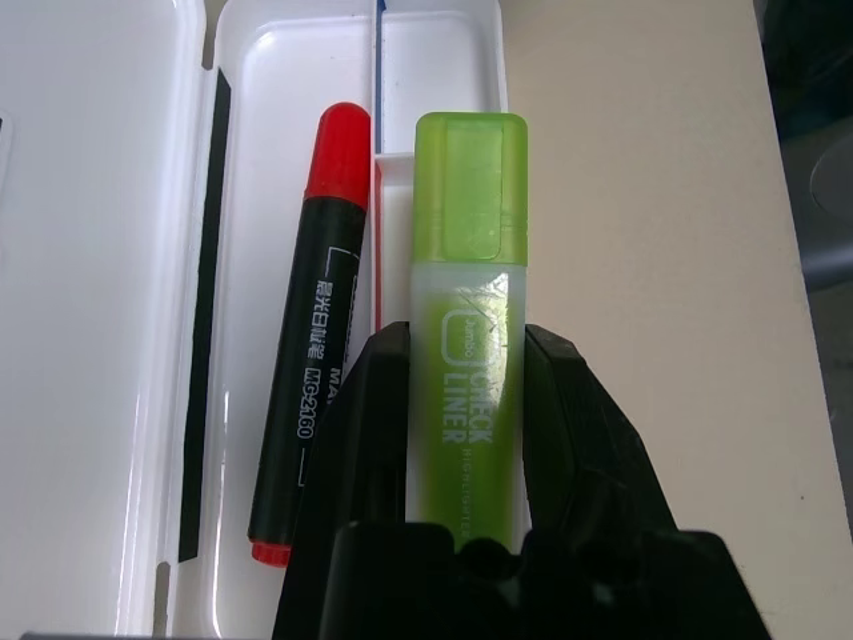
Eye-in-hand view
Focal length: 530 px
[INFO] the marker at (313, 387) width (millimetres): 18
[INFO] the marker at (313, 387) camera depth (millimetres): 132
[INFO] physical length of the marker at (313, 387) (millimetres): 126
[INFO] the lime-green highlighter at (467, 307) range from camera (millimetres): 108
